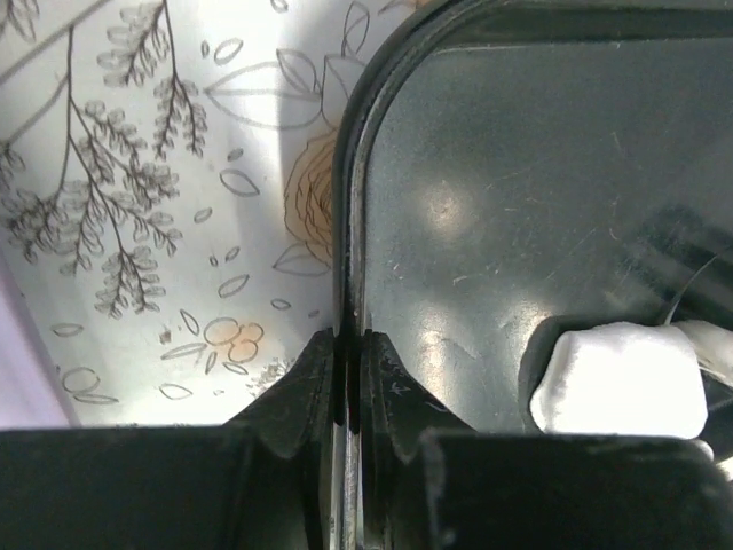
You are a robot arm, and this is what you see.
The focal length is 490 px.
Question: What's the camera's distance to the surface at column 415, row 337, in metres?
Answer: It's about 0.166 m away.

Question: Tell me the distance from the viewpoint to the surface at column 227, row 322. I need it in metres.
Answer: About 0.133 m.

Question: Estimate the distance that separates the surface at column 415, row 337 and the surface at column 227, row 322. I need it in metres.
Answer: 0.064 m or so.

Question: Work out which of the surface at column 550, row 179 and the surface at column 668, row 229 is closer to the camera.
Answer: It's the surface at column 550, row 179.

